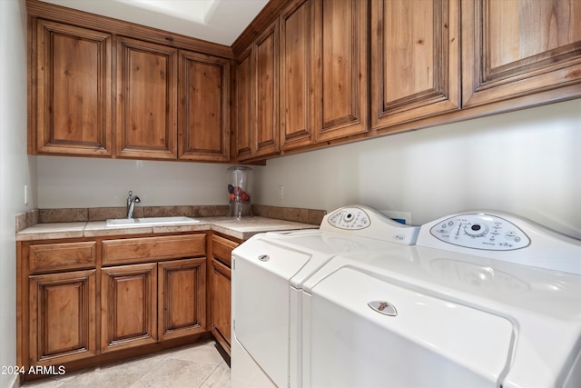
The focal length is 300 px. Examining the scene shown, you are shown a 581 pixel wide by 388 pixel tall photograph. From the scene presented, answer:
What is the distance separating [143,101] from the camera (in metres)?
2.36

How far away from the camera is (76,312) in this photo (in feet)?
6.18

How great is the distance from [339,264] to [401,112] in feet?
2.21

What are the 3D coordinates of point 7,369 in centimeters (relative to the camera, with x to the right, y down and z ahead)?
(-142, 88, 152)

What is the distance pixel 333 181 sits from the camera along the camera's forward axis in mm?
1970

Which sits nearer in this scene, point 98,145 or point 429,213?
point 429,213

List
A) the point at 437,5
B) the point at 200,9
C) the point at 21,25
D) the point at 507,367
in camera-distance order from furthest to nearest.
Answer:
the point at 200,9 → the point at 21,25 → the point at 437,5 → the point at 507,367

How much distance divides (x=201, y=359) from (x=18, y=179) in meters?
1.57

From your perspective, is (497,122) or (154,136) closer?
(497,122)

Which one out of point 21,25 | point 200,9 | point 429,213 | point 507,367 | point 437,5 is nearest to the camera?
point 507,367

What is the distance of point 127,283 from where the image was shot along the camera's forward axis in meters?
2.01

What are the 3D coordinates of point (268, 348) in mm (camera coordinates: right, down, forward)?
(-83, 577, 1133)

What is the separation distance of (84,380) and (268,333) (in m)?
1.47

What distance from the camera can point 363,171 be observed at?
1750mm

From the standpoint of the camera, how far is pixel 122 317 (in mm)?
1993

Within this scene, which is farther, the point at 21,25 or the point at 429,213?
the point at 21,25

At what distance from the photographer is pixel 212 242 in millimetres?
2205

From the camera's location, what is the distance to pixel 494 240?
99 cm

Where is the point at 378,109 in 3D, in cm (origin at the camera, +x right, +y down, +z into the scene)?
(38, -37, 132)

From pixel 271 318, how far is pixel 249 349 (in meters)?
0.28

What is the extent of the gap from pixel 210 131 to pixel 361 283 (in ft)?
6.99

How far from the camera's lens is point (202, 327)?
221 cm

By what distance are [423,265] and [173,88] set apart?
231 centimetres
